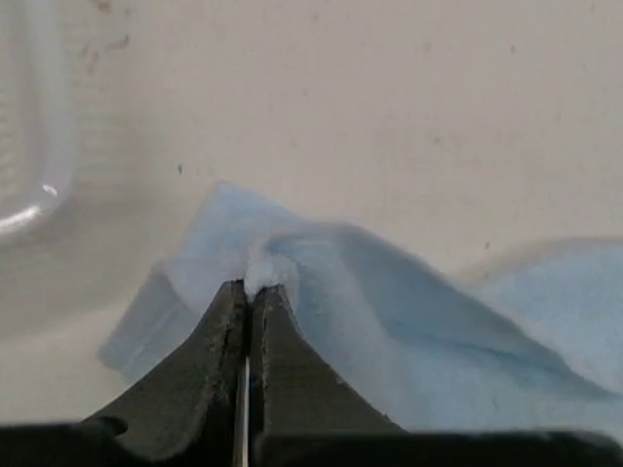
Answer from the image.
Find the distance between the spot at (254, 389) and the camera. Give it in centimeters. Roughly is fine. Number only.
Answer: 9
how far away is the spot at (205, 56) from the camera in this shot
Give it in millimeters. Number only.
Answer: 389
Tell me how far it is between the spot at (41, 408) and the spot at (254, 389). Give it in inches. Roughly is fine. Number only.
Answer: 11
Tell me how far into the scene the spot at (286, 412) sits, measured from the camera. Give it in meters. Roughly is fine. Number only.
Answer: 0.08
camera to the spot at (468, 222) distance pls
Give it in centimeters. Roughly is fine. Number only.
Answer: 39
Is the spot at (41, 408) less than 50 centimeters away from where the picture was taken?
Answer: Yes.
